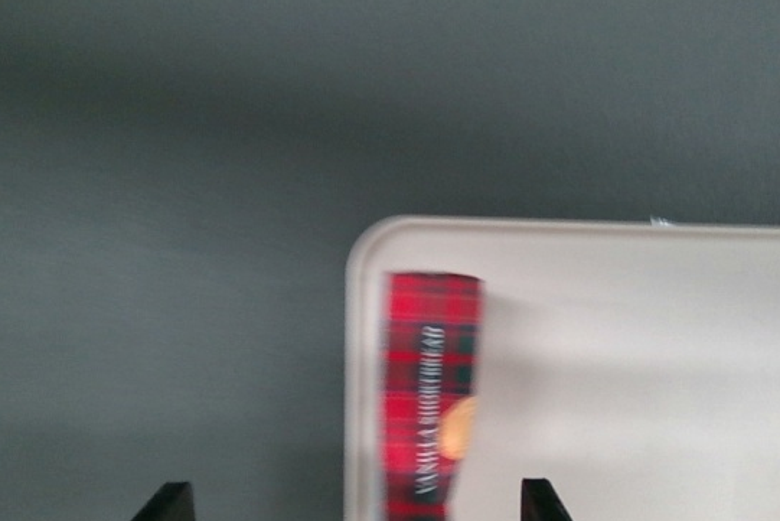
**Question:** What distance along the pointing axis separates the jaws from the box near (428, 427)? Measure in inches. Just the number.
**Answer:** 2.6

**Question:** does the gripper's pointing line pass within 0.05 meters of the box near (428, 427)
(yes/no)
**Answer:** yes

